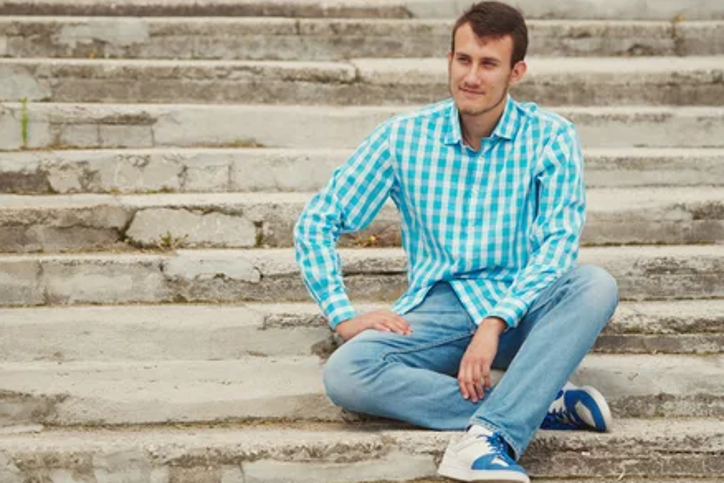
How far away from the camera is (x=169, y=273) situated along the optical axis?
8221mm

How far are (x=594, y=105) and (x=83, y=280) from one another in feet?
9.17

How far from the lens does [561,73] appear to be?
10114 millimetres

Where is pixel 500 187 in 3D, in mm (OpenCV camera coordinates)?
(390, -152, 7419)

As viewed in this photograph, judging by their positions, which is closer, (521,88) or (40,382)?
(40,382)

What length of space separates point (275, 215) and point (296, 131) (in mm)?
994

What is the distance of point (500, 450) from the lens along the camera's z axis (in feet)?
22.2

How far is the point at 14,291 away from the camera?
8076 mm

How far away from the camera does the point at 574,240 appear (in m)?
7.25

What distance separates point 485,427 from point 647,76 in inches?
145

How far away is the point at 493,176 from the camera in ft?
24.4

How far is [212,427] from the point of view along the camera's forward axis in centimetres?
732

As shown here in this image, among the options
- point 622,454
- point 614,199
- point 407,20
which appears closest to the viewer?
point 622,454

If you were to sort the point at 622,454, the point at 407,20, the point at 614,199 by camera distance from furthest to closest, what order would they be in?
the point at 407,20, the point at 614,199, the point at 622,454

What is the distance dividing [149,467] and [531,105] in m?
1.61

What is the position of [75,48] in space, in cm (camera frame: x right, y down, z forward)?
(-113, -76, 1033)

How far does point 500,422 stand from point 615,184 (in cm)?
281

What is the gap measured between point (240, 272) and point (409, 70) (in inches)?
80.1

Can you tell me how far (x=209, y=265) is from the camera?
8.25 metres

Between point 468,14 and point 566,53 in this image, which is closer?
point 468,14

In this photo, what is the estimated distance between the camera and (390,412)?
720cm

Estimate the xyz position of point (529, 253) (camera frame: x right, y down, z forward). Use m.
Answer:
(0.48, 0.04, 7.47)

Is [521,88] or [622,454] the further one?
[521,88]
